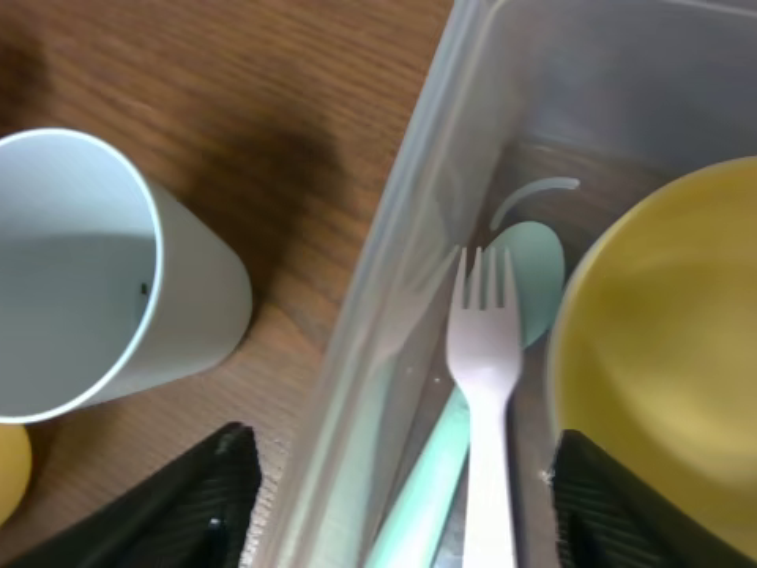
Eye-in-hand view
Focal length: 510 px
the pale green utensil located at (409, 537) along-axis offset from fingertips: 5.2cm
the white fork located at (489, 538) left/right of gripper: right
pre-approach fingertip alignment for the pale green utensil located at (409, 537): right: 0.3cm / down: 8.2cm
